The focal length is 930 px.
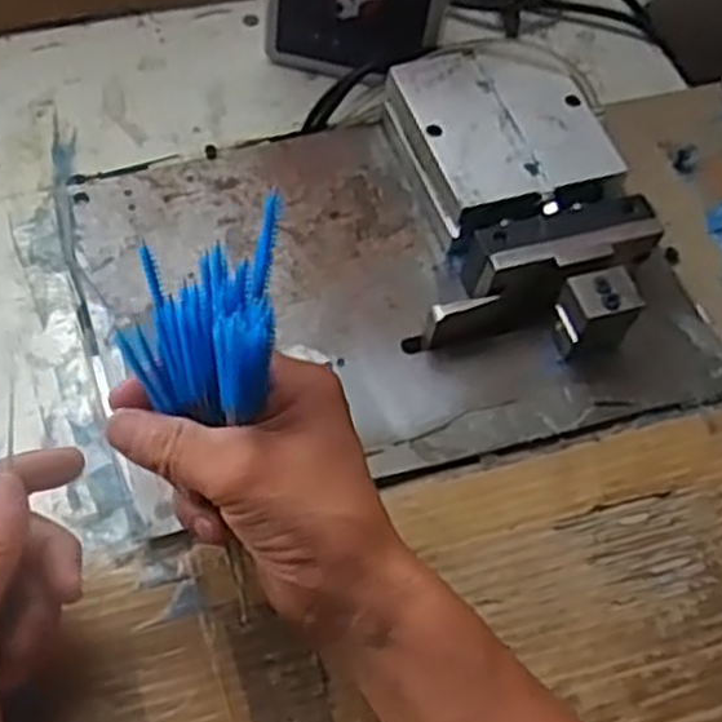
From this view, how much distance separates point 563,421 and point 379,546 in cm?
17.6

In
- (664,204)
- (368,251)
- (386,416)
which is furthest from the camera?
(664,204)

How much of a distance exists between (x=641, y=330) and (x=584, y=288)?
0.062m

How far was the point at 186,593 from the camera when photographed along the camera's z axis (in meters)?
0.424

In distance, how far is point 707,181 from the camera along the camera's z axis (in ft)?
1.960

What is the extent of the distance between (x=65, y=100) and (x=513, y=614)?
41.3 centimetres

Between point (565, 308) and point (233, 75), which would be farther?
point (233, 75)

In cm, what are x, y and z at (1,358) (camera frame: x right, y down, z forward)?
(-19.4, -0.2, 48.3)

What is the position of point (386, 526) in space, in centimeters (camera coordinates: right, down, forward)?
(0.9, 6.3, 35.8)

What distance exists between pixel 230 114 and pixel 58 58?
0.413 feet

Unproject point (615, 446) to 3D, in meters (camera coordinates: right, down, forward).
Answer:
(0.126, 0.044, 0.497)

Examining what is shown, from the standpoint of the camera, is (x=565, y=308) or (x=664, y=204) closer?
(x=565, y=308)

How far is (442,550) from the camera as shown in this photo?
0.455 metres

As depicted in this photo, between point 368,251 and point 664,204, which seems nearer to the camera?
point 368,251

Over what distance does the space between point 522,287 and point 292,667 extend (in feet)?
0.744

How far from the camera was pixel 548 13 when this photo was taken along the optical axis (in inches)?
26.66

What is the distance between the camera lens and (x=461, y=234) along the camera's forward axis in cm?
52.4

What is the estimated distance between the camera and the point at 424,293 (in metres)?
0.527

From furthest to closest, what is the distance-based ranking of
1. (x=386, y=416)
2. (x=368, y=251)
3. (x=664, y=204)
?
1. (x=664, y=204)
2. (x=368, y=251)
3. (x=386, y=416)

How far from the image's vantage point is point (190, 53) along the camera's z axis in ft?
2.045

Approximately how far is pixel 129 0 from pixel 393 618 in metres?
0.507

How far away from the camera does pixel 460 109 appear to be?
0.548m

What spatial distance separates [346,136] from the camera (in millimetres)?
587
